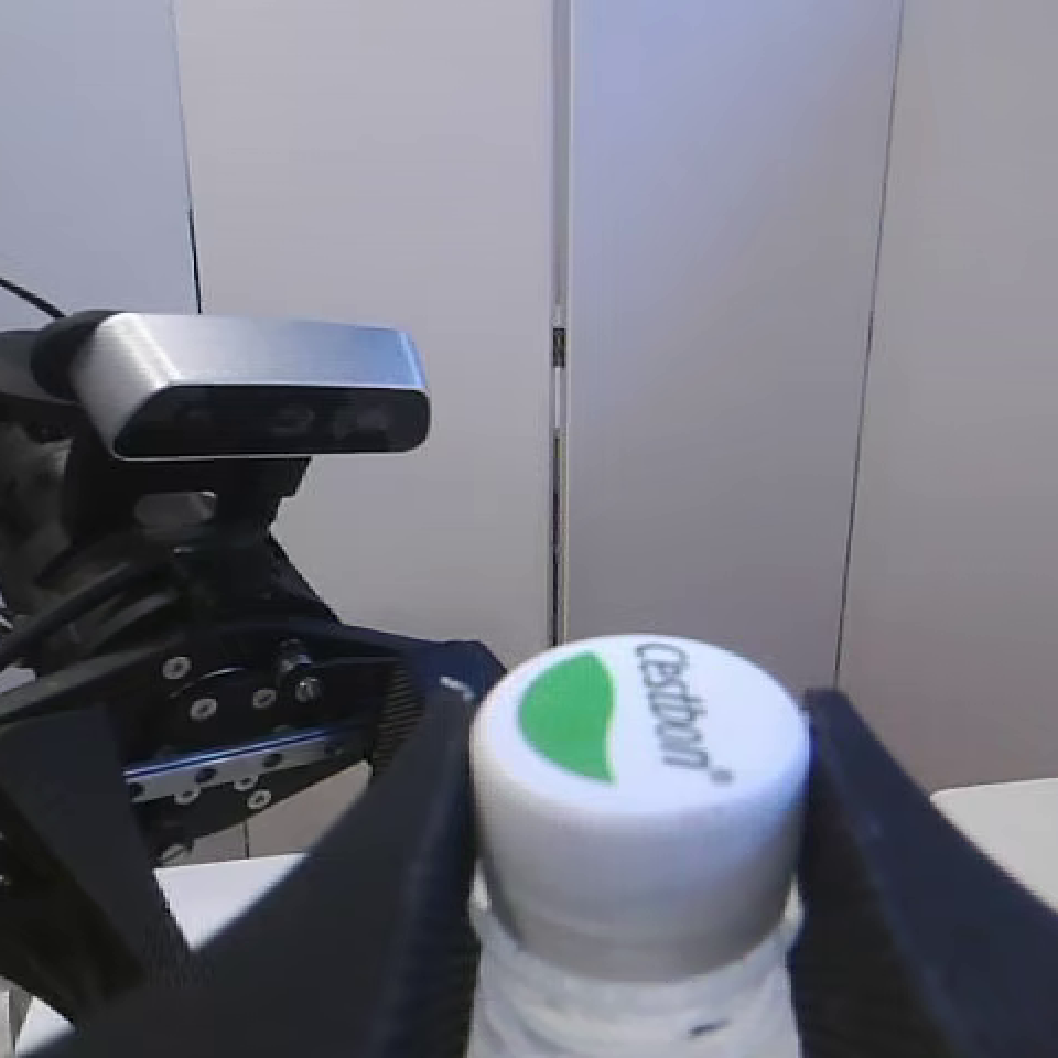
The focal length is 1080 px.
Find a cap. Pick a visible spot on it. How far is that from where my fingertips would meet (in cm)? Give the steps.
Where the fingertips would meet: at (631, 713), depth ≈ 12.1 cm
Cap: at (640, 761), depth ≈ 9.8 cm
Ahead = object depth − fingertip depth = 9.8 − 12.1 = -2.3 cm
Right of the fingertips ≈ 0.1 cm
Down from the fingertips ≈ -0.1 cm
Distance = √(ahead² + right² + down²) = √((-2.3)² + 0.1² + (-0.1)²) = 2.3 cm
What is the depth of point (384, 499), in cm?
134.9
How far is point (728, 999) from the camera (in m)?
0.098
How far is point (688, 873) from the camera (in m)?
0.093
